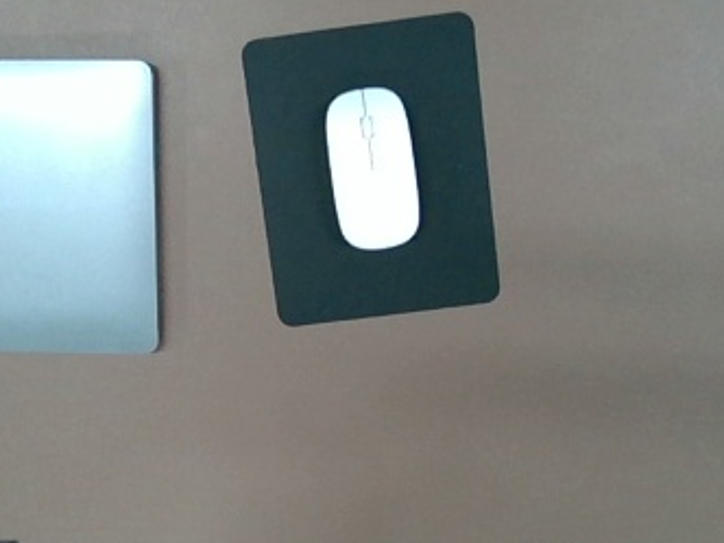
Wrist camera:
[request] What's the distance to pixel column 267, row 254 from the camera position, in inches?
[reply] About 24.3 in
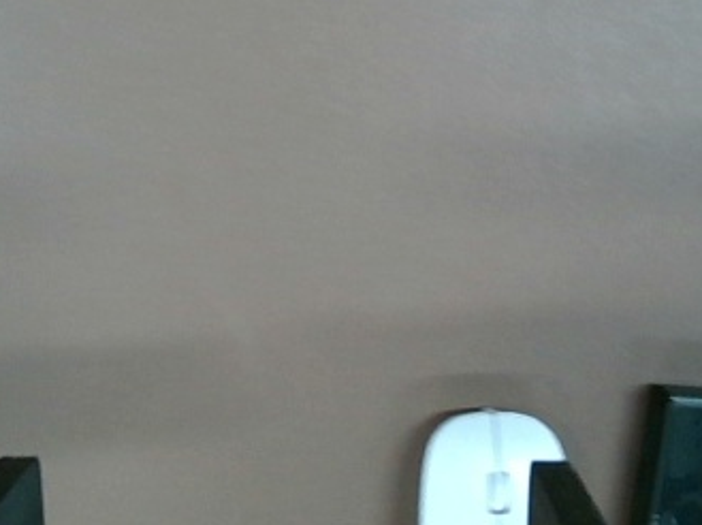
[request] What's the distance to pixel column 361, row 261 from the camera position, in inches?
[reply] About 12.5 in
